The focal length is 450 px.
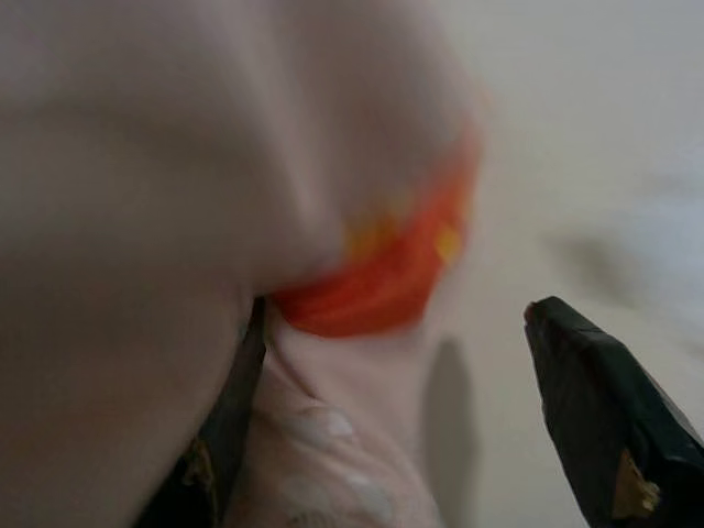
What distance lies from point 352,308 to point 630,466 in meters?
0.06

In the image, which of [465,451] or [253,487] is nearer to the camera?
[253,487]

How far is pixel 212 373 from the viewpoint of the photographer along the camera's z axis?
78mm

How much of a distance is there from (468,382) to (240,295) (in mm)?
71

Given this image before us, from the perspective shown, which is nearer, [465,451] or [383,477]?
[383,477]

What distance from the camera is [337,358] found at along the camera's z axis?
0.10 metres

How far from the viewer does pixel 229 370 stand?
0.08 m

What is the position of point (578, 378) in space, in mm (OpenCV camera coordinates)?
(40, 21, 78)

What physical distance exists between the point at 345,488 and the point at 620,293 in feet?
0.34

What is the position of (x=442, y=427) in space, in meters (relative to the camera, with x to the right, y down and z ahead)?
(0.025, 0.046, 0.123)

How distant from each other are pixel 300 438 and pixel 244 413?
16 mm

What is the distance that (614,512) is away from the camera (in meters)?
0.07

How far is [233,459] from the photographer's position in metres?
0.07

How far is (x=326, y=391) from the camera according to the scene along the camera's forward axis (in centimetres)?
9.7

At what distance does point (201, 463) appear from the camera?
0.06 metres

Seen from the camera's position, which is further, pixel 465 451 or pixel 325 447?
pixel 465 451

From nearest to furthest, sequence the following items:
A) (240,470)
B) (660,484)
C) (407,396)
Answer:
(660,484) < (240,470) < (407,396)

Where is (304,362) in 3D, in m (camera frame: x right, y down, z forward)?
(-0.010, 0.022, 0.097)

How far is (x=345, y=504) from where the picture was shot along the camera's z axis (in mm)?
86

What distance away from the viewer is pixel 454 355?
126 millimetres

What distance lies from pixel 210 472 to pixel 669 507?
0.208 feet

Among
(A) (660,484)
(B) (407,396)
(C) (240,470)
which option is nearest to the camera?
(A) (660,484)

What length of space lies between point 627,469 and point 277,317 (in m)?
0.07
